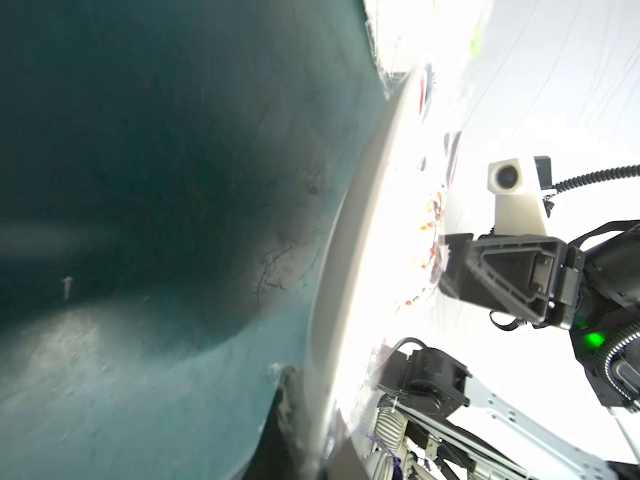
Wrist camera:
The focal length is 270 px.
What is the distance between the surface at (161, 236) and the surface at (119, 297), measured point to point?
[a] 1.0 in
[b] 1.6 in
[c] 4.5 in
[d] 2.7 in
[a]
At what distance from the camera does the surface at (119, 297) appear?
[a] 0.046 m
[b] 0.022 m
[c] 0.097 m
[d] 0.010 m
[c]
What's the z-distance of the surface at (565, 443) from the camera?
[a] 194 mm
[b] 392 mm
[b]
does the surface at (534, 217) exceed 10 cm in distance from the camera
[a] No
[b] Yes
[b]
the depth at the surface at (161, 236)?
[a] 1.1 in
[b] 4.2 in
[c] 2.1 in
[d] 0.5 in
[b]
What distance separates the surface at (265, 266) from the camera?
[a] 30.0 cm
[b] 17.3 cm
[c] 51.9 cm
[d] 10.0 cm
[b]
